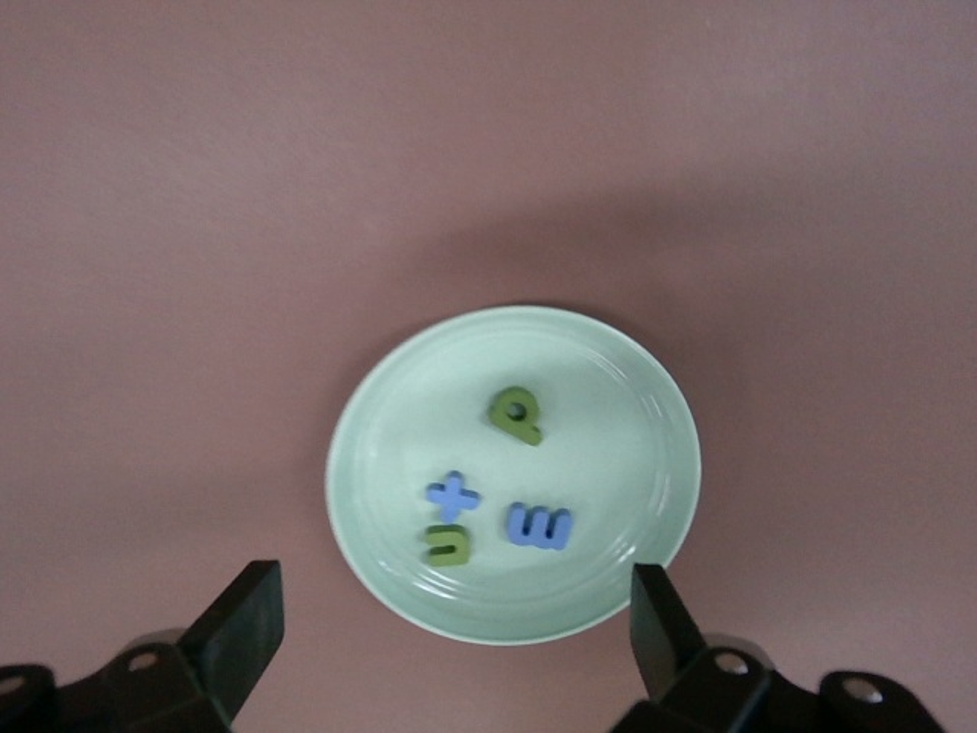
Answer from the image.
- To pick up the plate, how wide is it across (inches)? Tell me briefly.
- roughly 8 inches
